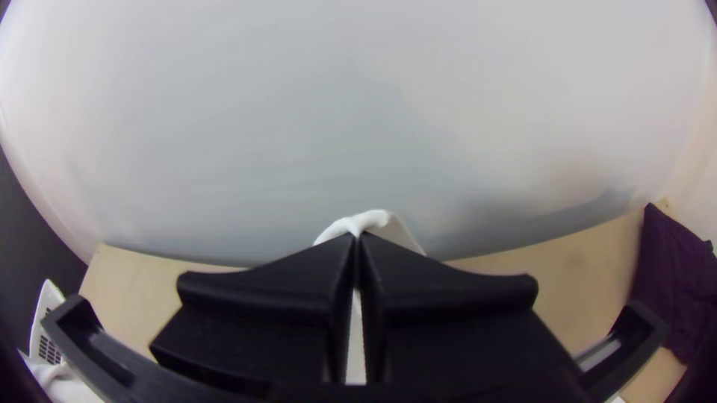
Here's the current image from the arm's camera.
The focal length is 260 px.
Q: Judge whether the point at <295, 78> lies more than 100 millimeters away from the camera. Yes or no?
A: yes
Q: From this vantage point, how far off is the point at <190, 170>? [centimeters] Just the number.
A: 24
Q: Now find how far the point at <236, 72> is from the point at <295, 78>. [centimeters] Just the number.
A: 5
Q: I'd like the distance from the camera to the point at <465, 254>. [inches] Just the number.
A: 13
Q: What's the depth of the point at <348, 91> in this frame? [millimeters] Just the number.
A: 194
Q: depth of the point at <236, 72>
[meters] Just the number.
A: 0.18
